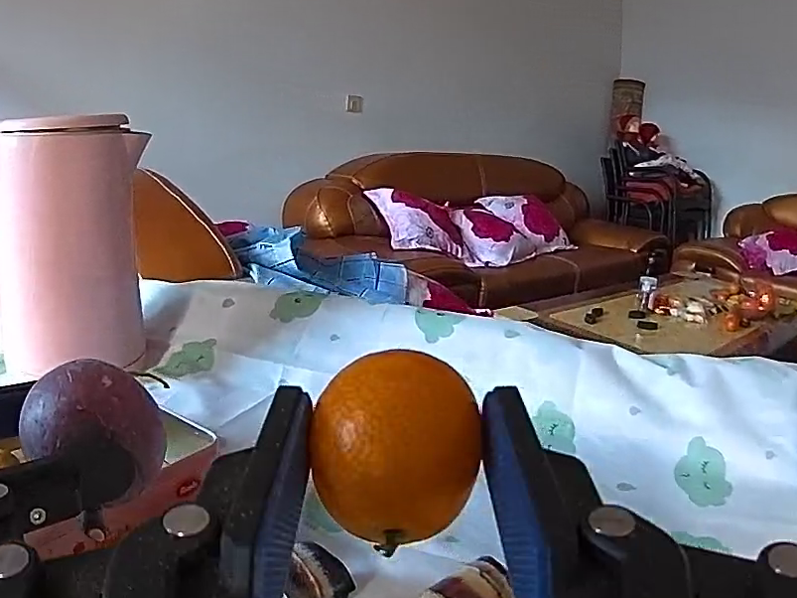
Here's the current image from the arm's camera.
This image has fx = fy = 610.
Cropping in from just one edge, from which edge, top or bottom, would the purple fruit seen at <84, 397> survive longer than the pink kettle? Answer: top
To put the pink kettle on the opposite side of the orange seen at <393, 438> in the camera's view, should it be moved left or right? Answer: right
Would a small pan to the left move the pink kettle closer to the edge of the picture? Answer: no
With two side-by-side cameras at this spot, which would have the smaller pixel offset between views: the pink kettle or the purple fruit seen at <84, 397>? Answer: the pink kettle
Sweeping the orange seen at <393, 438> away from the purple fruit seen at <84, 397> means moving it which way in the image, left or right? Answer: right
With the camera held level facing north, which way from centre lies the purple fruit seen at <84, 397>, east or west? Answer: west
